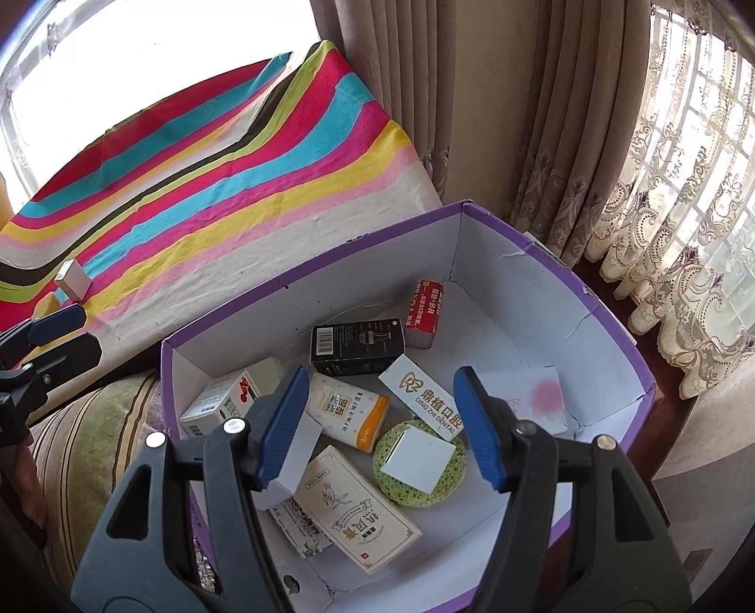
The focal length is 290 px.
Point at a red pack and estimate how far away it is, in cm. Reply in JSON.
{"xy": [425, 314], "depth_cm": 26.6}
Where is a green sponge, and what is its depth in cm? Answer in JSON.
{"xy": [448, 485], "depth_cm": 19.4}
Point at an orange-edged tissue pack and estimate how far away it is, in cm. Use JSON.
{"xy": [349, 413], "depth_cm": 22.5}
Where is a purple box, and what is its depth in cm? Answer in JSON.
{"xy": [591, 305], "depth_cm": 18.5}
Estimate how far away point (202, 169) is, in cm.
37.7
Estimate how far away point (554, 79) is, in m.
0.514
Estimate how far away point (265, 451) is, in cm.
6.7
